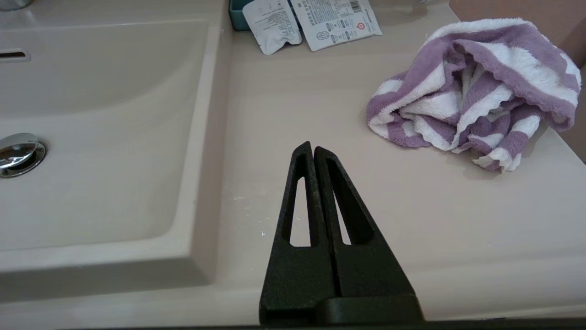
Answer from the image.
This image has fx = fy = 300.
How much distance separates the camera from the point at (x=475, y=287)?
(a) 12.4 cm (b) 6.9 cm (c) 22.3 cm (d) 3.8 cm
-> (c) 22.3 cm
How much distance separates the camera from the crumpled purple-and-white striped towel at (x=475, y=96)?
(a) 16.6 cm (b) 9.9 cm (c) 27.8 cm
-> (c) 27.8 cm
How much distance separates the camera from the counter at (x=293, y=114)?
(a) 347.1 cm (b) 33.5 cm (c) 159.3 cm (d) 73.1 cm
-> (b) 33.5 cm
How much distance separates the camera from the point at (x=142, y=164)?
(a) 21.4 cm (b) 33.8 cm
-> (b) 33.8 cm
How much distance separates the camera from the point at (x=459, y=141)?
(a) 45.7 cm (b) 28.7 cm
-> (b) 28.7 cm
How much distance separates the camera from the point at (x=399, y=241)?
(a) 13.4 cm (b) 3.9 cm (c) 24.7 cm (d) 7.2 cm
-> (c) 24.7 cm
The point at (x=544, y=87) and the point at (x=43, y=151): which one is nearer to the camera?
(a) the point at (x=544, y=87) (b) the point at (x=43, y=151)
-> (a) the point at (x=544, y=87)
